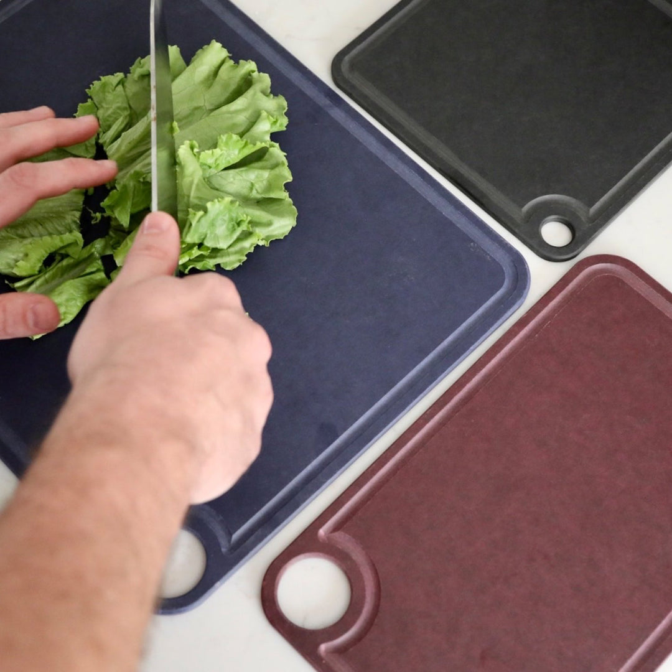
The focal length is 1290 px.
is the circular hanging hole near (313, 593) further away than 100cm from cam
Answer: no
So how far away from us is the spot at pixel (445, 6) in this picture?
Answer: approximately 72.9cm
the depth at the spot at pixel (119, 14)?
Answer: approximately 71.5cm
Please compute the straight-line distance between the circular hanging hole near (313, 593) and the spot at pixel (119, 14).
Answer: approximately 33.5cm
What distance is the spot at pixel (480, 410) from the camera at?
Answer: approximately 64.7cm
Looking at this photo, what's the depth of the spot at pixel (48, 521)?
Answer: approximately 44.4cm
